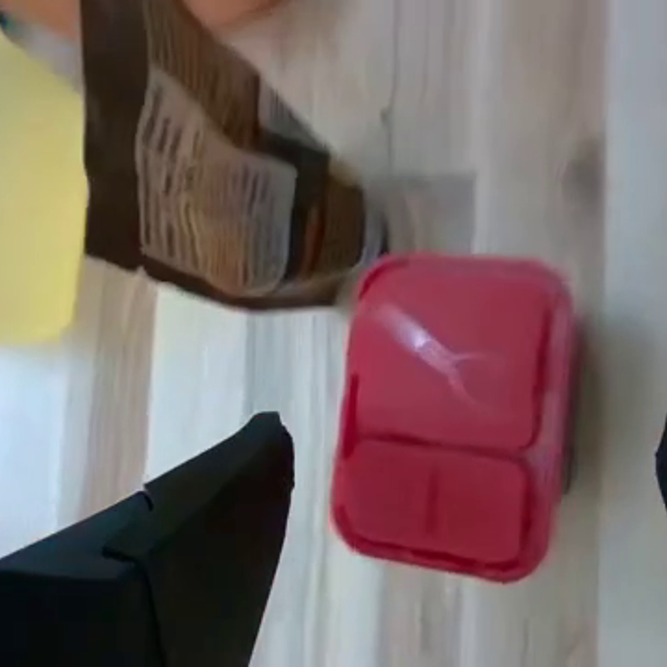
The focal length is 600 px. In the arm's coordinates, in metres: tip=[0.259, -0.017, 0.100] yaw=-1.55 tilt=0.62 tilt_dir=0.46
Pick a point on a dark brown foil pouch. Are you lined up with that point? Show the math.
Dark brown foil pouch: at (230, 212)
Where the gripper would land, going straight down: (486, 445)
Gap right in the picture ≈ -0.070 m
Gap up in the picture ≈ 0.062 m
Picture right, in the arm's axes = (cos(yaw), sin(yaw)) = (cos(-1.55), sin(-1.55)) = (0.021, -1.000)
Picture up, in the arm's axes = (-sin(yaw), cos(yaw)) = (1.000, 0.021)
Move = gap right × picture right + gap up × picture up = -0.070 × (0.021, -1.000) + 0.062 × (1.000, 0.021) = (0.061, 0.071) m
New position = tip + move = (0.259, -0.017) + (0.061, 0.071) = (0.320, 0.054) m
Length of the move = √(0.061² + 0.071²) = 0.094 m
Lined up (within 0.02 m)? 0.094 ≥ 0.02, so no
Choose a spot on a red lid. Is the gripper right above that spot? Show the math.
Red lid: at (460, 343)
Where the gripper would land, going straight down: (486, 445)
Gap right in the picture ≈ -0.005 m
Gap up in the picture ≈ 0.021 m
Picture right, in the arm's axes = (cos(yaw), sin(yaw)) = (cos(-1.55), sin(-1.55)) = (0.021, -1.000)
Picture up, in the arm's axes = (-sin(yaw), cos(yaw)) = (1.000, 0.021)
Move = gap right × picture right + gap up × picture up = -0.005 × (0.021, -1.000) + 0.021 × (1.000, 0.021) = (0.021, 0.005) m
New position = tip + move = (0.259, -0.017) + (0.021, 0.005) = (0.280, -0.012) m
Length of the move = √(0.021² + 0.005²) = 0.022 m
Lined up (within 0.02 m)? 0.022 ≥ 0.02, so no
